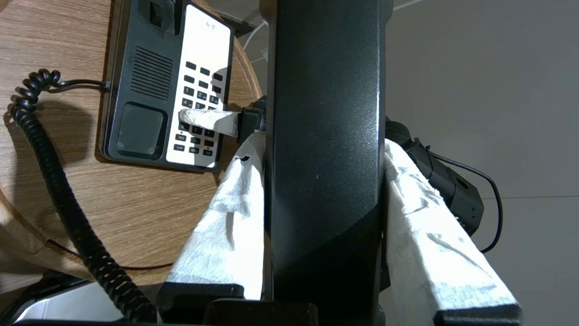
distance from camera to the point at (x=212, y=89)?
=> The camera is 459 millimeters from the point at (x=212, y=89).
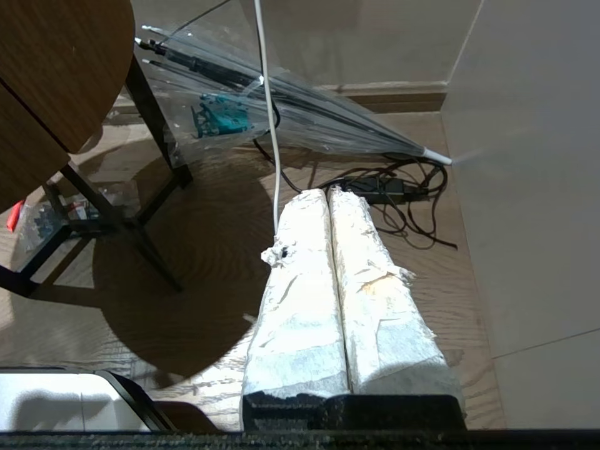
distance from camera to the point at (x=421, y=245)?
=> The camera is 751 millimeters from the point at (x=421, y=245).
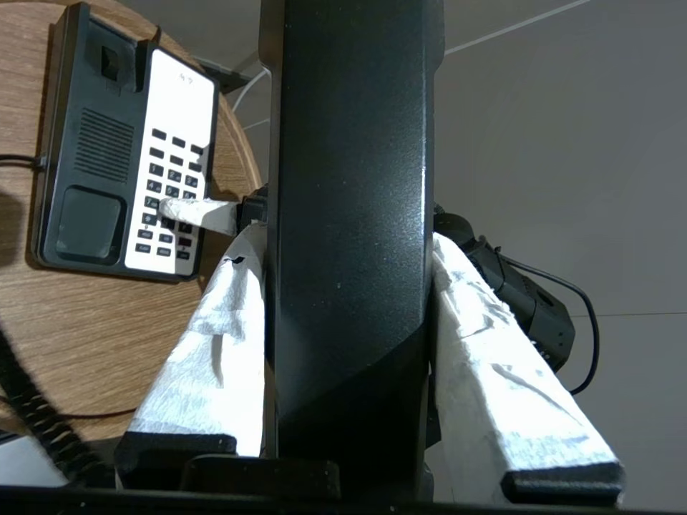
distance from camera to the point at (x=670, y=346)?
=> The camera is 724 millimeters from the point at (x=670, y=346).
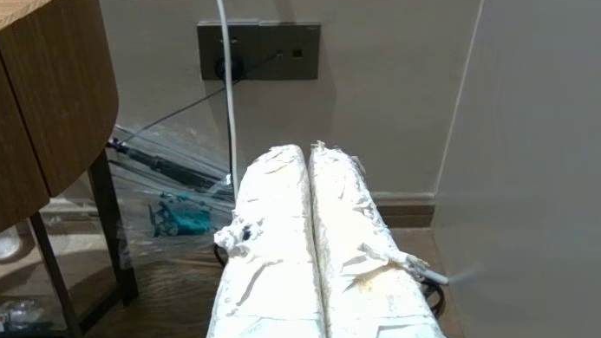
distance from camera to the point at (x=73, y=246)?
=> The camera is 973 millimeters from the point at (x=73, y=246).
